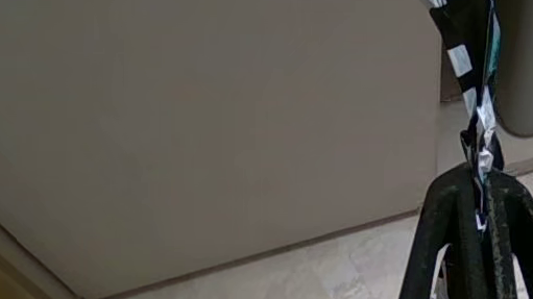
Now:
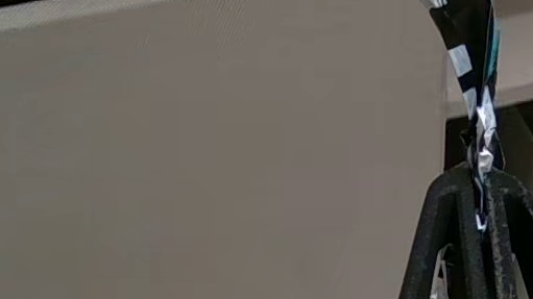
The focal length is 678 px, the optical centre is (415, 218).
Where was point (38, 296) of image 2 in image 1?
[81, 39]
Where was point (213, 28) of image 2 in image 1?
out of view
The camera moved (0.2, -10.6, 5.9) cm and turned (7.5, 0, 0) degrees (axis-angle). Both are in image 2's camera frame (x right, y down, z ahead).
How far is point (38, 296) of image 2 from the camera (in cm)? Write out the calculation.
Match in image 1: (81, 39)
Lens distortion: small
Corrected for the turn = (81, 39) rotated by (-7.5, 0, 0) degrees = (89, 131)
Shift in y = 131 - 296 = -165 px
Pixels from centre = 131 - 218 = -87 px
Depth = (focal length * move down - pixels from centre * move ahead) / shift = (678 * (-10.6) - (-87) * 5.9) / (-165) = (-7186.8 - (-513.3)) / (-165) = -6673.5 / (-165) = 40.4 cm
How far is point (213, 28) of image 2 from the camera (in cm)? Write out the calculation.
Match in image 1: out of view, so can't triangulate
Depth by eye: about 30.2 cm
